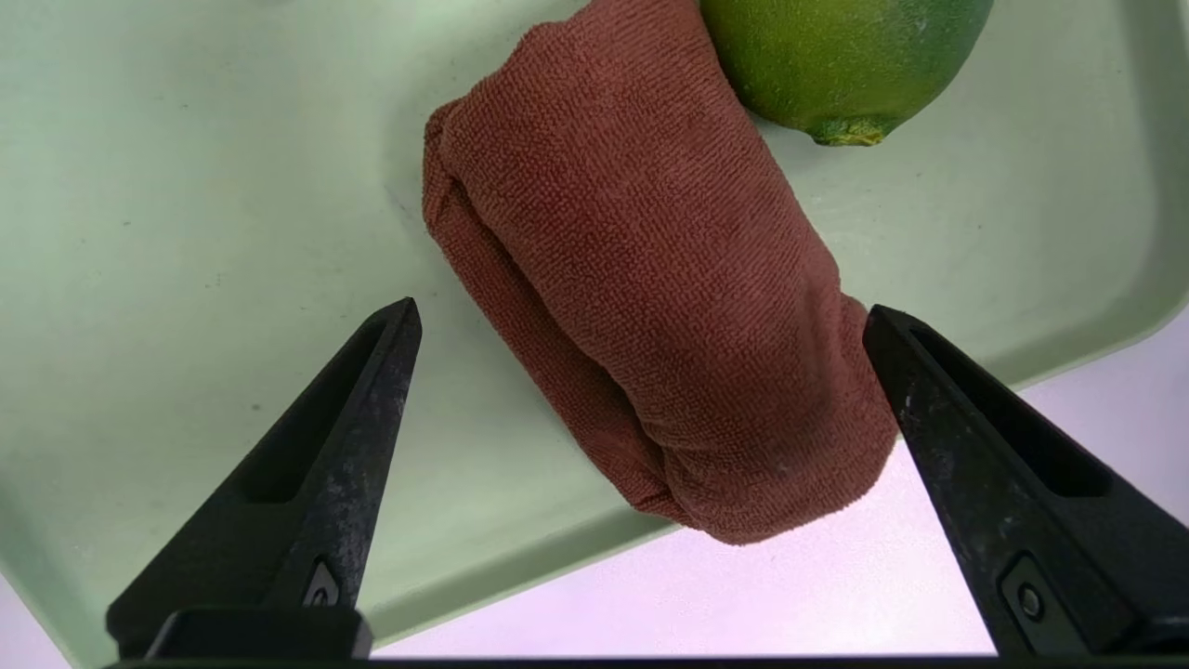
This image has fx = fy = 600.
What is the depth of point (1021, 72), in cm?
17.5
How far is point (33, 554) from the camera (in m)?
0.19
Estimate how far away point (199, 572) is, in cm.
6.5
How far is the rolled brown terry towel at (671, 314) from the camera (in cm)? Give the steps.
Actual size ≈ 12.3 cm
Endpoints: (520, 41), (789, 528)
Apparent size = √((789 - 520)² + (528 - 41)²) = 556 px
Depth = focal length × actual size / apparent size = 600 × 12.3 / 556 = 13.3 cm
